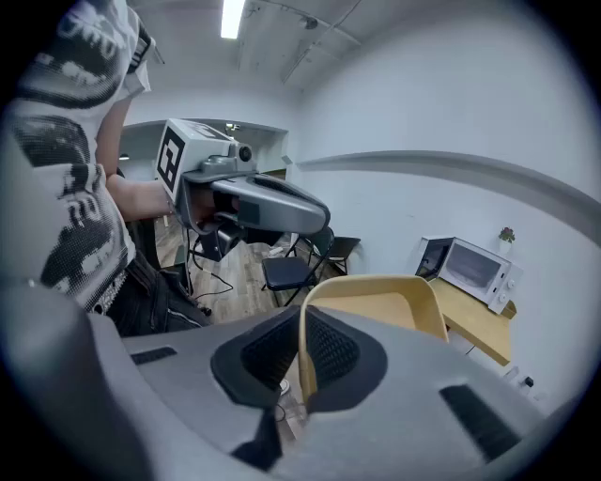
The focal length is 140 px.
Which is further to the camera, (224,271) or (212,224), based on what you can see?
(224,271)

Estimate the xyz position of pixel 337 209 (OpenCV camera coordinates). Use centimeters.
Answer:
(48.6, -37.4, 184.7)

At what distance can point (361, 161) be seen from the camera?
4.653ft

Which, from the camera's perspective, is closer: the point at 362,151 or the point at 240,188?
the point at 240,188

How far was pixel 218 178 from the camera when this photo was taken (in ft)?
0.384

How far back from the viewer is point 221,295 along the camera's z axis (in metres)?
1.218

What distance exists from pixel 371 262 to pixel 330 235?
71.0cm

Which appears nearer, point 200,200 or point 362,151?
point 200,200

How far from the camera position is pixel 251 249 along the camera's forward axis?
86.15 inches

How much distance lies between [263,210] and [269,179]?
0.059 meters

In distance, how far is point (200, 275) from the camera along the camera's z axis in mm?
1395

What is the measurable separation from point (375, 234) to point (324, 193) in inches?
41.04

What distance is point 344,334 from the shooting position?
0.068 meters

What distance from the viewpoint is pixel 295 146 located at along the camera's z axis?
2.567 m

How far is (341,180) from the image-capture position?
1734 millimetres

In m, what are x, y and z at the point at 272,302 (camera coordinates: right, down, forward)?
(-0.274, 0.618, 1.281)

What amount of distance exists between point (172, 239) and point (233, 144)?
2914mm

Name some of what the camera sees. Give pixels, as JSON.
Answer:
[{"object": "container", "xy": [376, 299]}, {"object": "microwave", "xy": [470, 267]}]
